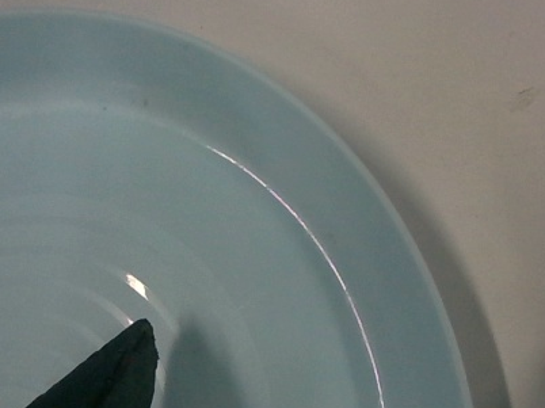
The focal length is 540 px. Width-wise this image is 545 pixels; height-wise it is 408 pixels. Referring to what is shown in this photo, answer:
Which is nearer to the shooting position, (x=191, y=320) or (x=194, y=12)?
(x=191, y=320)

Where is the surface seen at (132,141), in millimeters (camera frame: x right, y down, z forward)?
(-29, -13, 118)

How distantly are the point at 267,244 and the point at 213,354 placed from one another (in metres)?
0.02

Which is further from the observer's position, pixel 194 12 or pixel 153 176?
pixel 194 12

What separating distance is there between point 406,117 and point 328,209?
0.03 meters

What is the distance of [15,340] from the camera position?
11.2cm

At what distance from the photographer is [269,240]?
0.11 metres

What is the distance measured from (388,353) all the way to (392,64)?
0.213 feet

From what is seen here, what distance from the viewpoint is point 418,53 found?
4.80 inches

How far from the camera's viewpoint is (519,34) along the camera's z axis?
0.12 m

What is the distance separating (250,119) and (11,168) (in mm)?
54

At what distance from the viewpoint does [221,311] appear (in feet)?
0.35

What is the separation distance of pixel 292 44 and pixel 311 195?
0.147ft

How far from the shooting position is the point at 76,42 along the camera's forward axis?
118 mm

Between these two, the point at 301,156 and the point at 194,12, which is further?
the point at 194,12

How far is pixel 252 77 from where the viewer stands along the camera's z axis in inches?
4.49

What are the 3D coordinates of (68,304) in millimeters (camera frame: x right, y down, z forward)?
(-41, 20, 113)

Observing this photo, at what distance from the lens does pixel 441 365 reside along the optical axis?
0.09m

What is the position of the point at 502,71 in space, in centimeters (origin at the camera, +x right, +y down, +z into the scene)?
(5.0, -2.9, 11.6)

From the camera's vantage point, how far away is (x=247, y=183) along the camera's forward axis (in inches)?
4.36

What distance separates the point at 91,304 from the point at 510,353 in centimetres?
8.2
